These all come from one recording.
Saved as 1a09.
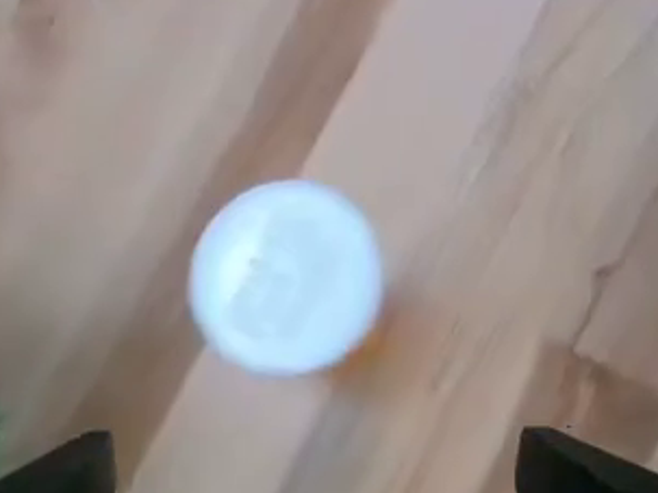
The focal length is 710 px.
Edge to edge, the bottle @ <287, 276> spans 4.6 cm.
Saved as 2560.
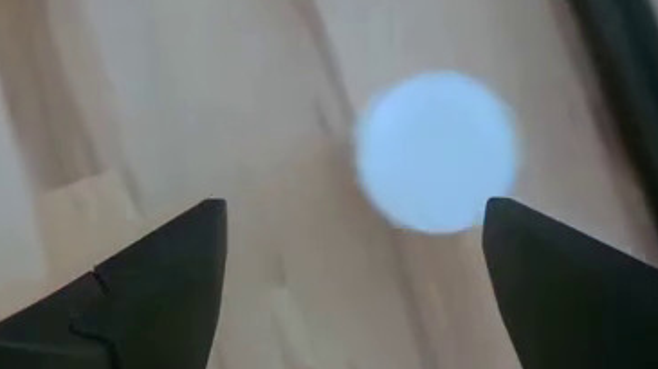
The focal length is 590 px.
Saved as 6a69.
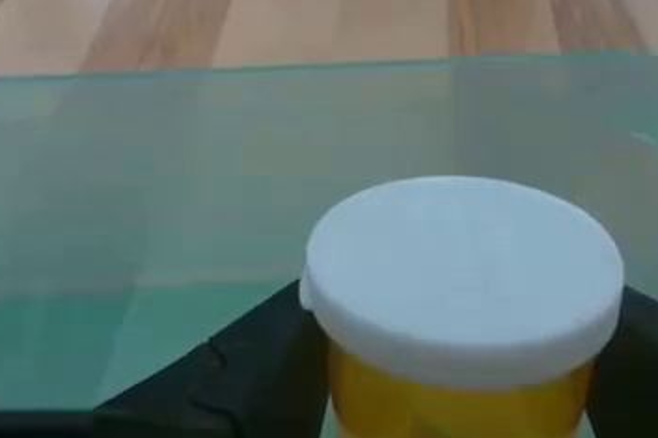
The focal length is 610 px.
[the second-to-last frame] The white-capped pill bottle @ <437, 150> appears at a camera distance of 16.1 cm.
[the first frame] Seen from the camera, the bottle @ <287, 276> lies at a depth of 16.8 cm.
